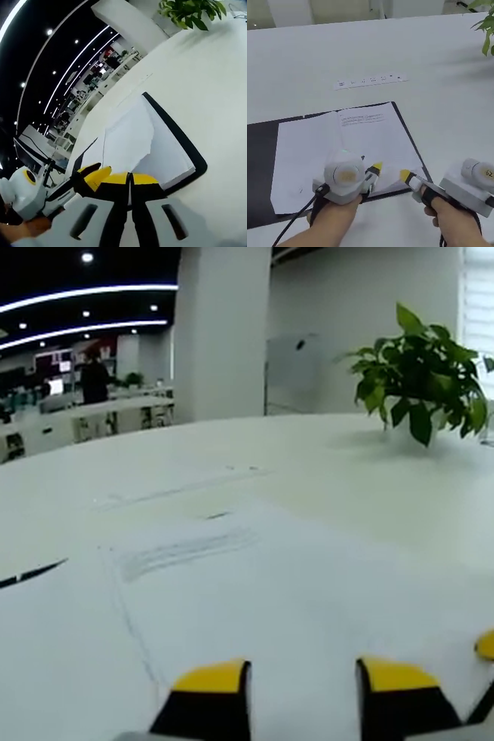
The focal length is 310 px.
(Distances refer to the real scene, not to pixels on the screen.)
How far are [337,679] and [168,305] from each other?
724.1 cm

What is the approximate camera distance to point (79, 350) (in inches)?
228.25

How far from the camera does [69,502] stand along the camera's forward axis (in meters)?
0.423

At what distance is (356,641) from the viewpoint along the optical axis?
165 mm

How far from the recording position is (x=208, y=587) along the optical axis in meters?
0.224

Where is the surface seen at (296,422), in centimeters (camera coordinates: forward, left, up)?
(102.7, -16.0, 24.2)

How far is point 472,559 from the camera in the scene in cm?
24.7

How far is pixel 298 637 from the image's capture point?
173 mm

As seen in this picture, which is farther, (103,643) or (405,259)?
(405,259)

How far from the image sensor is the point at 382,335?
2377mm

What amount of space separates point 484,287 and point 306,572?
8.621ft

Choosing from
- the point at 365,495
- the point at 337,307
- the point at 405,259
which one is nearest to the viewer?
the point at 365,495

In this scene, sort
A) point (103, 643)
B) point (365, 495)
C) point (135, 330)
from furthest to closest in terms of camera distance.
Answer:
point (135, 330) > point (365, 495) > point (103, 643)

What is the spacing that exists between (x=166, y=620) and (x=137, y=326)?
7.438 meters

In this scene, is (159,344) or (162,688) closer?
(162,688)

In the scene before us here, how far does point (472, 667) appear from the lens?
0.125m

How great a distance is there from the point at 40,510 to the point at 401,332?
2.797 m

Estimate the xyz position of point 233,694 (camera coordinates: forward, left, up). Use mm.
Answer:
(78, 6, -58)

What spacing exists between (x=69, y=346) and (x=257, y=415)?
18.250 ft

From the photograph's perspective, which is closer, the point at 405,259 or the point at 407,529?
the point at 407,529

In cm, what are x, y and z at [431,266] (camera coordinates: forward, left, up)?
(176.2, -140.0, 197.9)

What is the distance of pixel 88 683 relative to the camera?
143mm

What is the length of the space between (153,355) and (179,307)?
422.7cm
